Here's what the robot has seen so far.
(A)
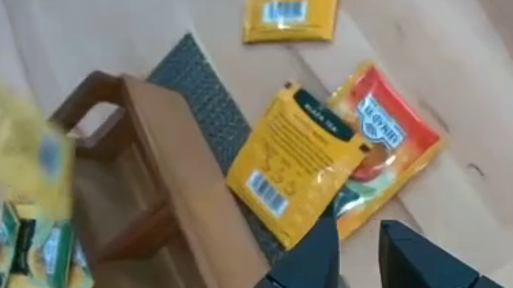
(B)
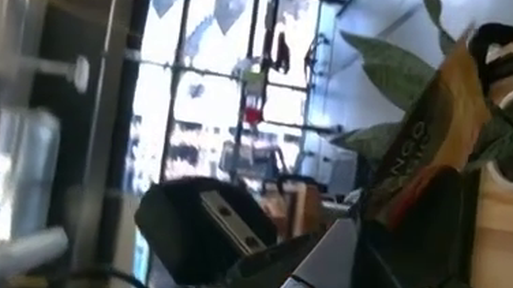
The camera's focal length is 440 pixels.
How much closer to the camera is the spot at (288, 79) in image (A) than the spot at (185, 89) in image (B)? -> 3619 mm.
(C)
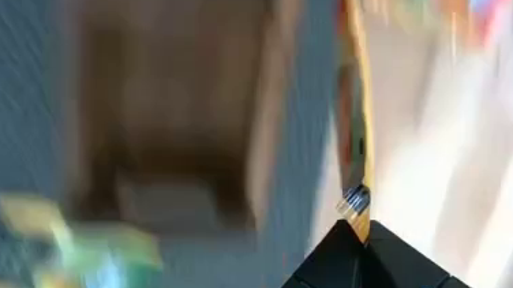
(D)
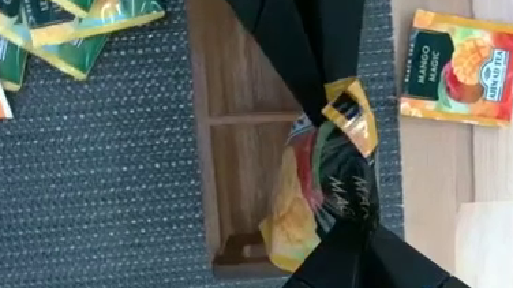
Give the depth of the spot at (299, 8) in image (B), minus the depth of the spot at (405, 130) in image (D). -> 3703 mm.
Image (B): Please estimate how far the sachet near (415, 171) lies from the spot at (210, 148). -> 3776 mm.
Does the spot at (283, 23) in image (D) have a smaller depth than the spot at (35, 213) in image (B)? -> Yep.
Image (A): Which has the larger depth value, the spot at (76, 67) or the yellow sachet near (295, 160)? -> The spot at (76, 67).
